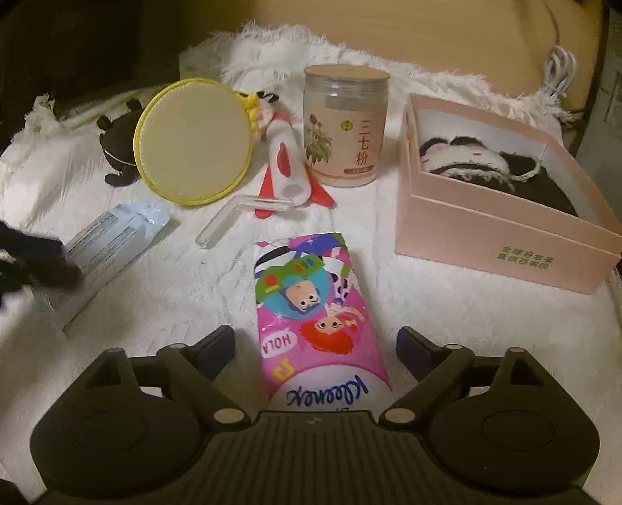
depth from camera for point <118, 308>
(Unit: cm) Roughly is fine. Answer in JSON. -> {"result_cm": 17}
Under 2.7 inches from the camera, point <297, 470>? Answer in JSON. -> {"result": true}
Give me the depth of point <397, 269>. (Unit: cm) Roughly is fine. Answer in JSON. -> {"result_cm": 19}
